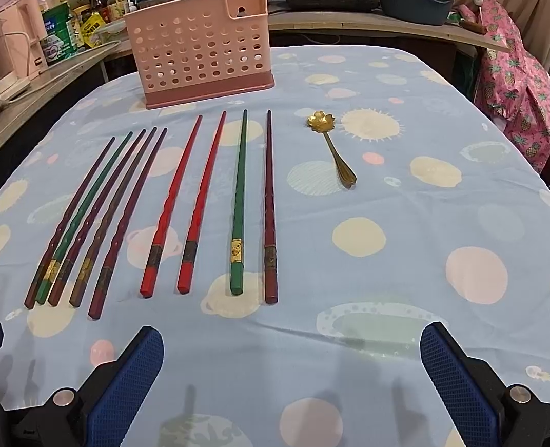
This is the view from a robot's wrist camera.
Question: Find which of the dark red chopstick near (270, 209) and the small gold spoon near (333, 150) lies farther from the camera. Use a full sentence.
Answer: Between the dark red chopstick near (270, 209) and the small gold spoon near (333, 150), the greater distance from the camera belongs to the small gold spoon.

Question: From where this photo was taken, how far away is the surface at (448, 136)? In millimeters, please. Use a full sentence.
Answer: The surface at (448, 136) lies at roughly 289 mm from the camera.

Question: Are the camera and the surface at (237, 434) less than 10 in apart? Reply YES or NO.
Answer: YES

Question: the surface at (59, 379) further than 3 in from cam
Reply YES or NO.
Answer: YES

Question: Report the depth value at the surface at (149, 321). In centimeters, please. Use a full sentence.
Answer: The distance from the camera to the surface at (149, 321) is 17.8 cm.

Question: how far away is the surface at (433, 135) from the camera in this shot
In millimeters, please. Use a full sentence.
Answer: Looking through the camera, the surface at (433, 135) is about 292 mm away.

